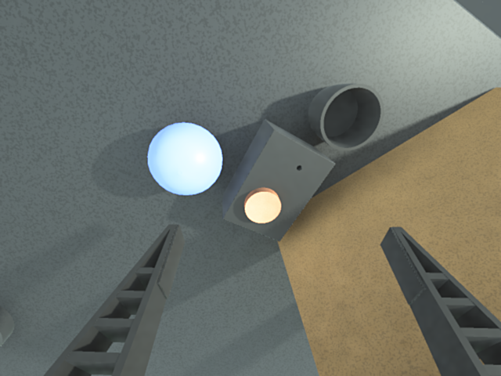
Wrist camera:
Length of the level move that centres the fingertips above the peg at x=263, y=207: 3 centimeters
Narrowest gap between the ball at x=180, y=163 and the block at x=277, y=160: 2 centimeters
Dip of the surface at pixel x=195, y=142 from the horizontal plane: 50°
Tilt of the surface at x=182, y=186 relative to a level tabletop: 25°
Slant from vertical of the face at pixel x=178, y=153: 64°
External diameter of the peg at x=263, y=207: 3 centimeters
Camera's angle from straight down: 26°
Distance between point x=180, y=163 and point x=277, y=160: 7 centimeters
